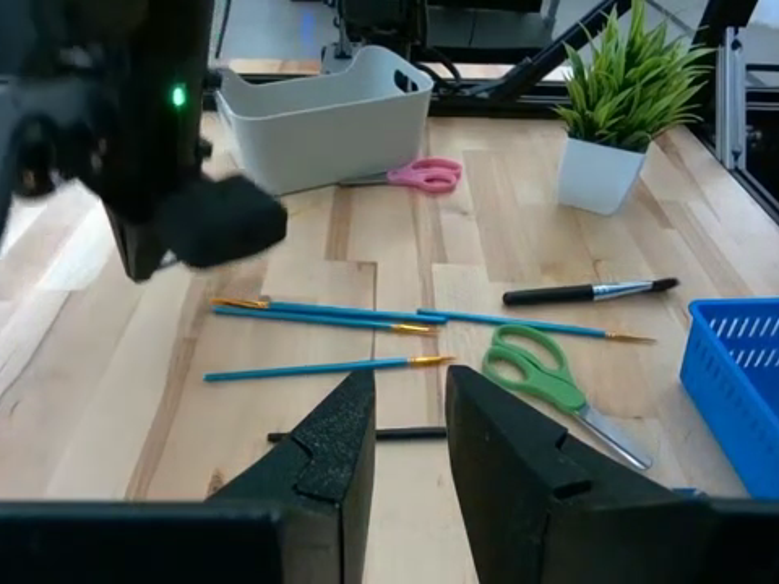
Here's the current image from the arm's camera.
Input: The dark-handled brush at [589, 292]: left or right of the hand?
Output: Right.
Input: Would a 490 mm advance of the TCP along its approach vector fall short of the dark-handled brush at [589, 292]? Return a boolean.
Output: False
